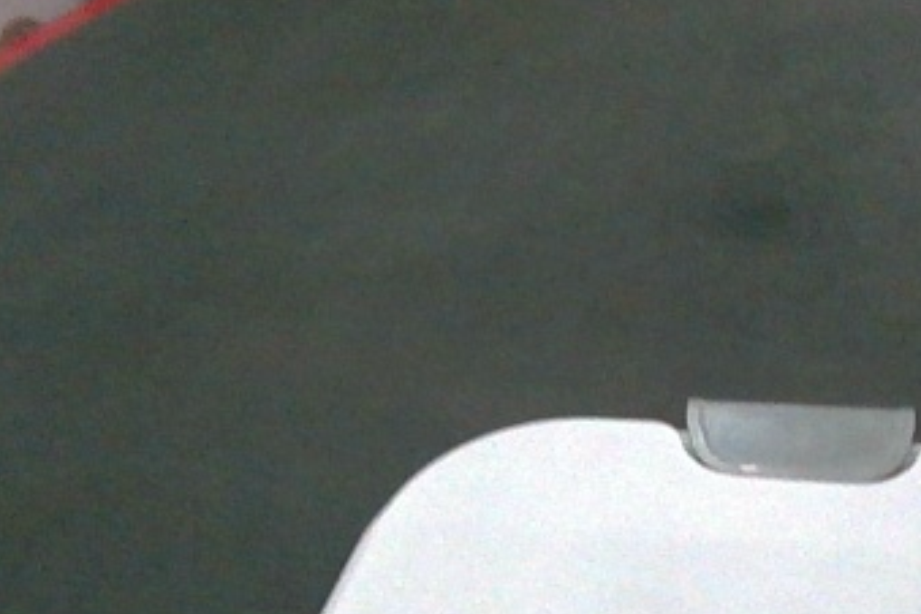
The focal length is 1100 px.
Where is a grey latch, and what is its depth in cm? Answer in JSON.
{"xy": [827, 444], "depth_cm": 31.4}
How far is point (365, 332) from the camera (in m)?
0.42
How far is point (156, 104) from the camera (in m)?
0.66
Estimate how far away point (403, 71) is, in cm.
66.1
